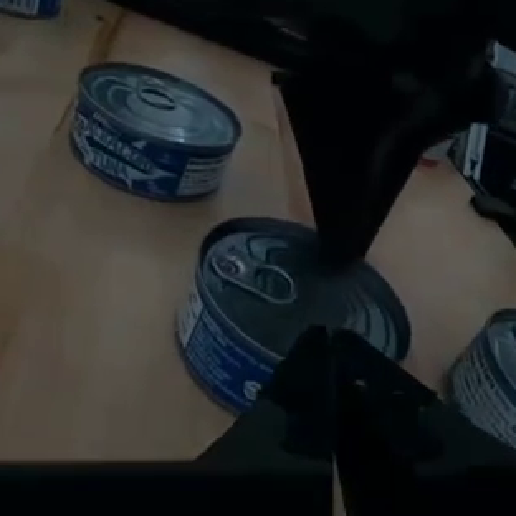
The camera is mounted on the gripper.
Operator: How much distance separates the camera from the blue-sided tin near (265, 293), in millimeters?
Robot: 193 millimeters
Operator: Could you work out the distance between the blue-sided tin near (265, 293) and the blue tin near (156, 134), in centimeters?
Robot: 10.3 centimeters
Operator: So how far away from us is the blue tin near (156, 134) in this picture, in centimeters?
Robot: 24.7 centimeters
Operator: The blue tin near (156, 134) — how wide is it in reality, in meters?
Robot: 0.076 meters
